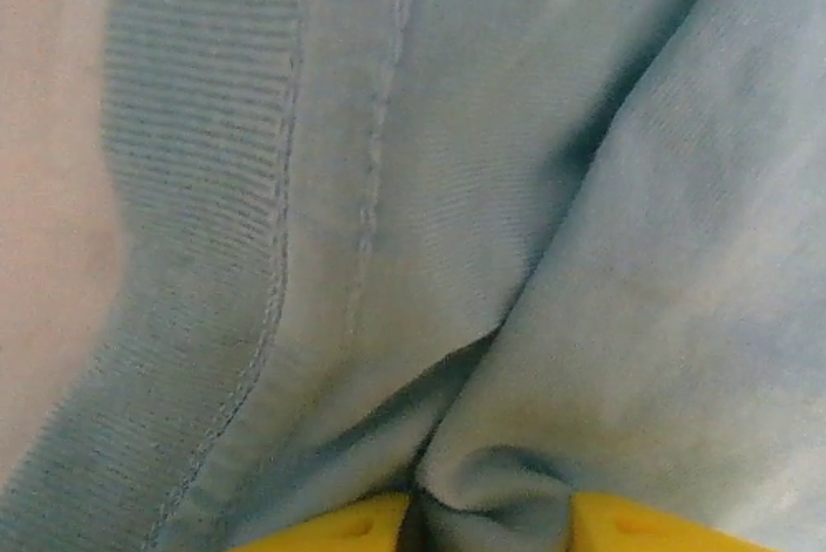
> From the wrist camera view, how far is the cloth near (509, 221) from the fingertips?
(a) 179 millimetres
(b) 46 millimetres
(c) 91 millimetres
b
